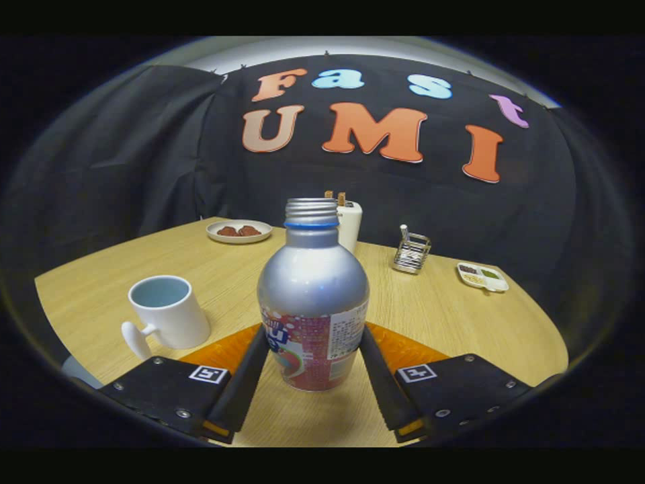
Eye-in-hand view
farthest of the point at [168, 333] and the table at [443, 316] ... table at [443, 316]
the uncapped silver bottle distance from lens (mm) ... 102
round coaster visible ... false
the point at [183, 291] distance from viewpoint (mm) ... 213
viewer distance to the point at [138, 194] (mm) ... 686
